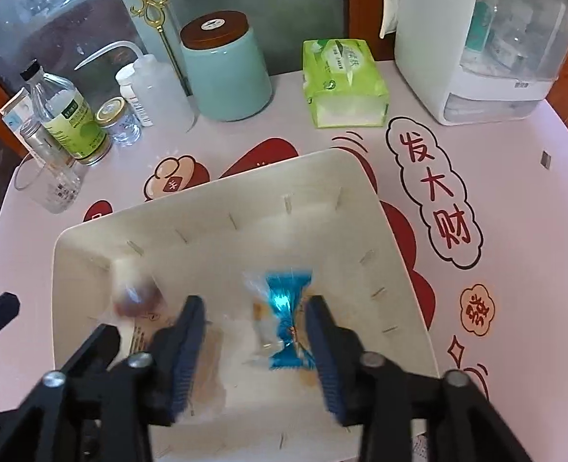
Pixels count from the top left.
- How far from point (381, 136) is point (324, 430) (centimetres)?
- 35.2 cm
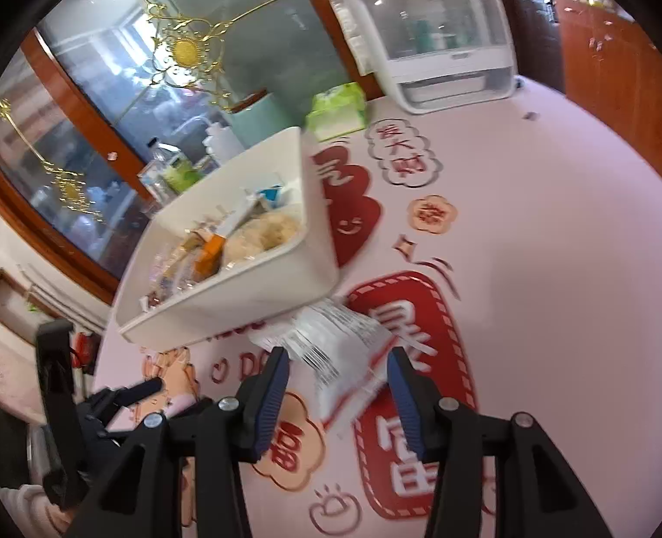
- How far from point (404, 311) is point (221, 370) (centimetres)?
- 20.6 cm
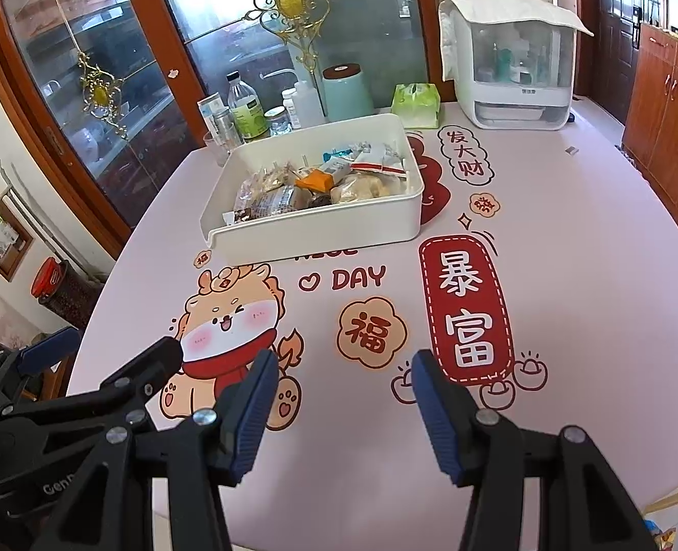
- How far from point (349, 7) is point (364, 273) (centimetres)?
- 63.7 cm
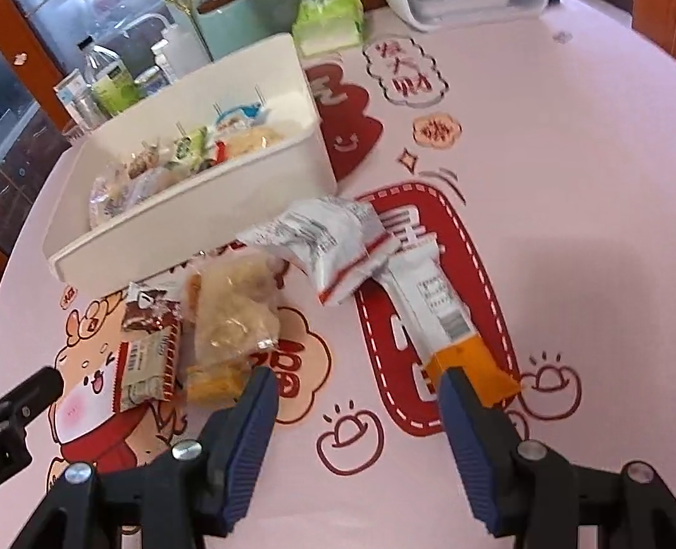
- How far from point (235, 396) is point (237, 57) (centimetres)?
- 39.2 cm
